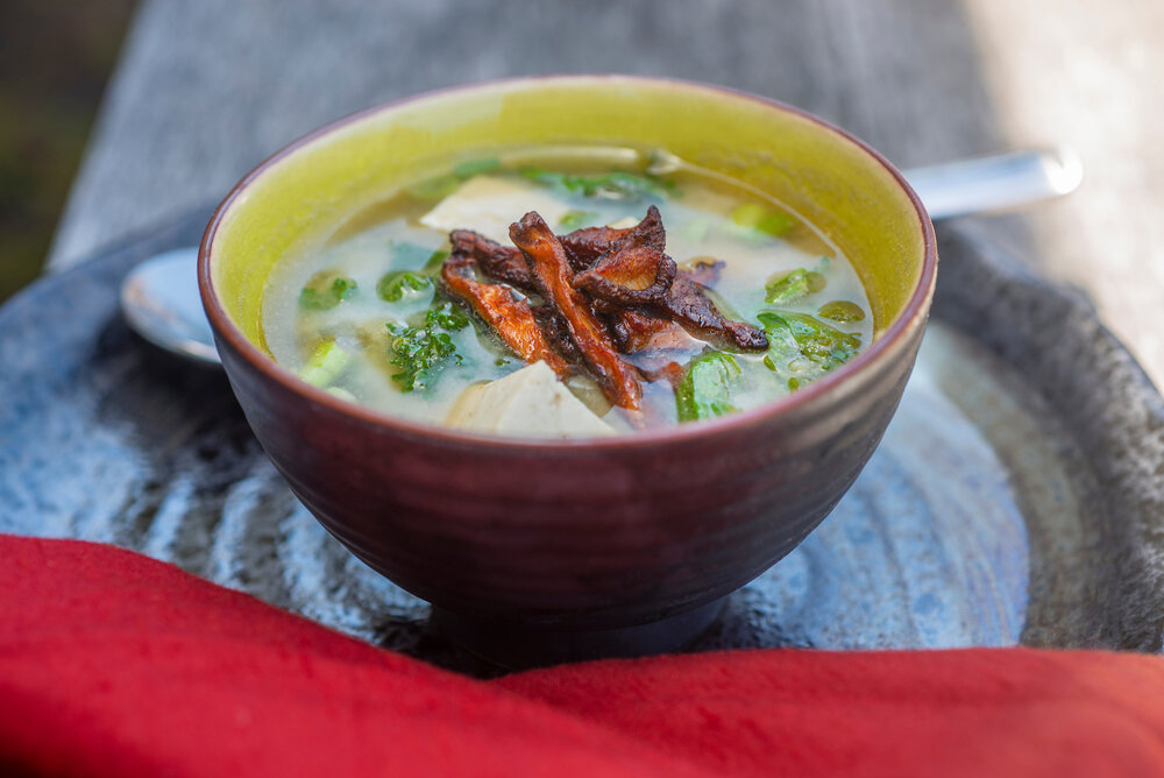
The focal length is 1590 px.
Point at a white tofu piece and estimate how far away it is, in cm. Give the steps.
Pixel: (526, 408)
Edge pixels: (456, 402), (612, 428)
Apparent size = √((612 - 456)² + (428 - 402)²) = 158 px
Real size ≈ 2.3 cm
Distance from the camera = focal length × real size / apparent size = 1590 × 2.3 / 158 = 23.1 cm
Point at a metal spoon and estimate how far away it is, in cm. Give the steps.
Pixel: (938, 191)
Edge pixels: (128, 310), (1078, 170)
Apparent size = √((1078 - 128)² + (310 - 170)²) = 960 px
Real size ≈ 19.7 cm
Distance from the camera = focal length × real size / apparent size = 1590 × 19.7 / 960 = 32.6 cm
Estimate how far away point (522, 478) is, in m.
0.213
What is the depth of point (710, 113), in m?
0.298
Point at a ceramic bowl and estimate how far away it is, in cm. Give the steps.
Pixel: (594, 495)
Edge pixels: (239, 390), (908, 367)
Apparent size = √((908 - 239)² + (390 - 367)²) = 669 px
Real size ≈ 9.8 cm
Distance from the camera = focal length × real size / apparent size = 1590 × 9.8 / 669 = 23.3 cm
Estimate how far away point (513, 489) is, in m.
0.214
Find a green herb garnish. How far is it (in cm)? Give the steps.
Pixel: (604, 184)
Edge pixels: (522, 174), (674, 190)
Apparent size = √((674 - 522)² + (190 - 174)²) = 153 px
Real size ≈ 3.0 cm
Distance from the camera = focal length × real size / apparent size = 1590 × 3.0 / 153 = 31.2 cm
